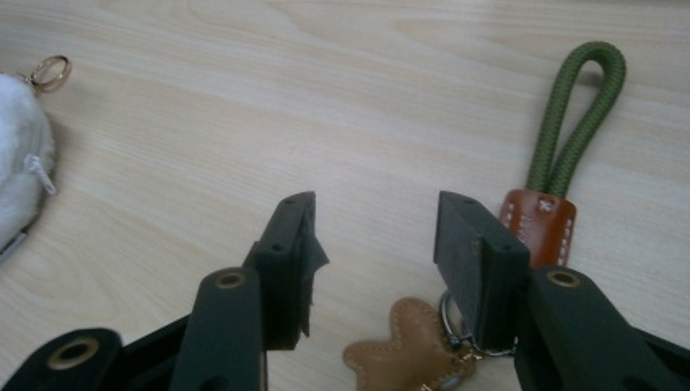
In the real scene, the point at (489, 70) and the point at (637, 315) are separated by 4.4 inches, point to point.
From where the picture was taken, the point at (637, 315) is about 4.6 inches away.
In this image, the depth of the point at (532, 258) is roughly 4.8 inches.
